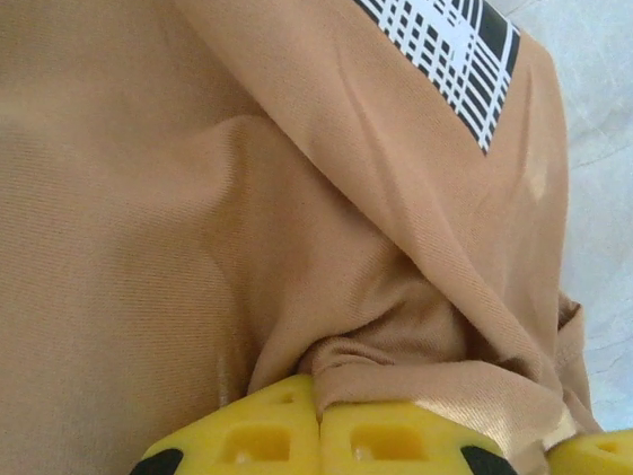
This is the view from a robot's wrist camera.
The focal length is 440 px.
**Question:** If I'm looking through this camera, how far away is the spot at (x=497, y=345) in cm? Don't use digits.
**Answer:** ten centimetres

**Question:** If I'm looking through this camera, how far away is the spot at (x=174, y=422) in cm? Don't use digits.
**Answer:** ten centimetres

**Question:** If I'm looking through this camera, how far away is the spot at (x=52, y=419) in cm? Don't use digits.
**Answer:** nine centimetres

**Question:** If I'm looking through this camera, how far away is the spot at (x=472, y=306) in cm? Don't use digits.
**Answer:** nine centimetres

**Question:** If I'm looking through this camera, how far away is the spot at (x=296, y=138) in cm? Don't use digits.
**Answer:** eight centimetres

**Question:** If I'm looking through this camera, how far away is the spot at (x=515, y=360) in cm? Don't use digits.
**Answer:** ten centimetres

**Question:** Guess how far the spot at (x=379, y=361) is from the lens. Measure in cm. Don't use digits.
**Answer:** nine centimetres

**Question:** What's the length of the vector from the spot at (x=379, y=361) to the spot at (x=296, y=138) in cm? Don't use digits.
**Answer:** five centimetres

